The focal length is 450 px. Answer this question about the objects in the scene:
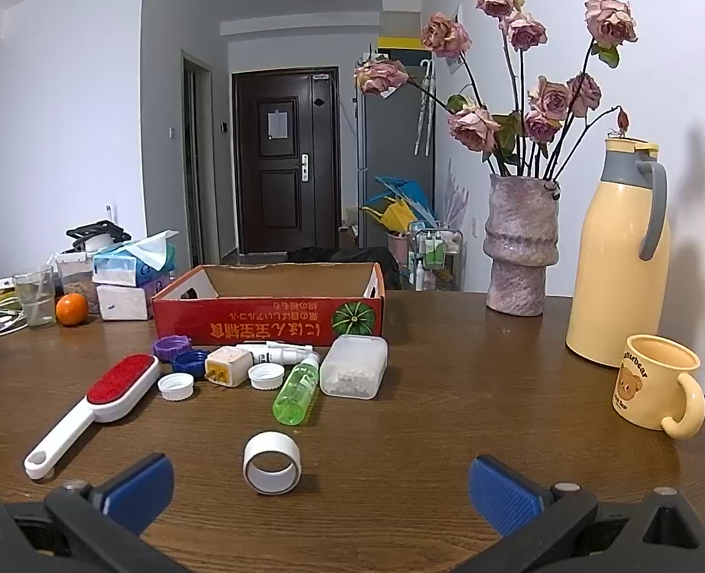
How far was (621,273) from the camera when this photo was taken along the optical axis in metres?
0.537

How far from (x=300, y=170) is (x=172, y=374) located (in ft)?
15.551

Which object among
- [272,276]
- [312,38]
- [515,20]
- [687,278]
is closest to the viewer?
[515,20]

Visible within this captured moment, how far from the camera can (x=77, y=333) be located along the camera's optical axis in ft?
2.274

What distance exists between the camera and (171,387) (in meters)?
0.478

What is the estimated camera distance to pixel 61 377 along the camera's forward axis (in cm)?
52.5

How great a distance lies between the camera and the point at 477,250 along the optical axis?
6.983ft

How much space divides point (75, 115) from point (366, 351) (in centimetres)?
321.9

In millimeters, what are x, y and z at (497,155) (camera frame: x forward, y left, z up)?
(700, -238, 219)

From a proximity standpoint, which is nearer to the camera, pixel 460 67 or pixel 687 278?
pixel 687 278

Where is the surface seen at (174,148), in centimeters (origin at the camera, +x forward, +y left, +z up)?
(340.5, 141.9, 116.6)

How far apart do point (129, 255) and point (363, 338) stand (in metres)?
0.453

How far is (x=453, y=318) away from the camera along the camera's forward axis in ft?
2.484

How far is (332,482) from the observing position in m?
0.350

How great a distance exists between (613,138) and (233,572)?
2.185 ft

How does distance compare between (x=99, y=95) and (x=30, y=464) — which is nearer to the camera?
(x=30, y=464)

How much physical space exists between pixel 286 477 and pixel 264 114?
507.3 cm

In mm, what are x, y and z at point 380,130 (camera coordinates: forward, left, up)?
(3234, -214, 1162)

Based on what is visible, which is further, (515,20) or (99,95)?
(99,95)

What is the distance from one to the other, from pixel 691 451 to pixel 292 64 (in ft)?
16.945

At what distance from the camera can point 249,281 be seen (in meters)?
0.841

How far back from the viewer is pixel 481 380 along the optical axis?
0.536 metres

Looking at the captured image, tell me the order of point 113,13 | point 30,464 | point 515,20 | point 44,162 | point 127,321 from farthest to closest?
point 44,162 → point 113,13 → point 127,321 → point 515,20 → point 30,464
